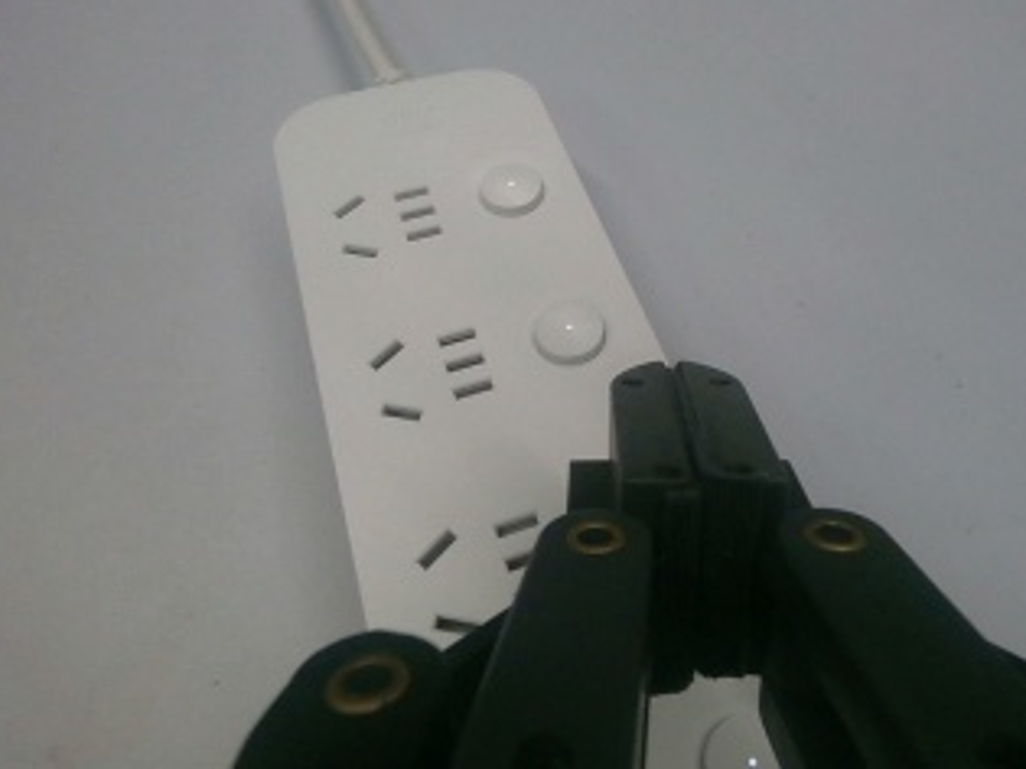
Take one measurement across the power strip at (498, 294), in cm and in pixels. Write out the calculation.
Real span ≈ 6.5 cm
Edge pixels: (310, 332), (620, 270)
Span in the image = √((620 − 310)² + (332 − 270)²) = 316 px
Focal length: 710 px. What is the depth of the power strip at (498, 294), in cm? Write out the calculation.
Depth = focal length × real span ÷ span in the image = 710 × 6.5 ÷ 316 = 14.6 cm
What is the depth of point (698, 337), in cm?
18.3
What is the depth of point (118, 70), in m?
0.227
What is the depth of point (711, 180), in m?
0.212
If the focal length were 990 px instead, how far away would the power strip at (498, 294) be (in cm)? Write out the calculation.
Depth = focal length × real span ÷ span in the image = 990 × 6.5 ÷ 316 = 20.4 cm
